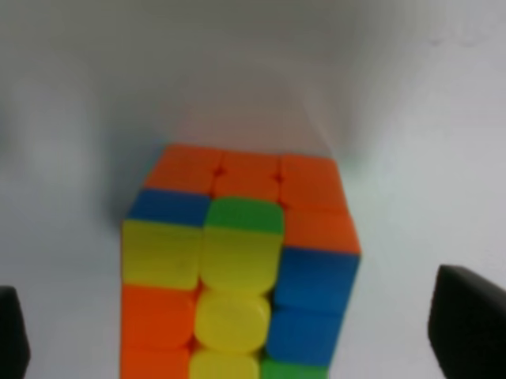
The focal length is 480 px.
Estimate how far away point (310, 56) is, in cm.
15.7
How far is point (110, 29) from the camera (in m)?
0.15
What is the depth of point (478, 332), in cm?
10.1
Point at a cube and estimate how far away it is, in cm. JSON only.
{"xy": [232, 321], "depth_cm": 13.5}
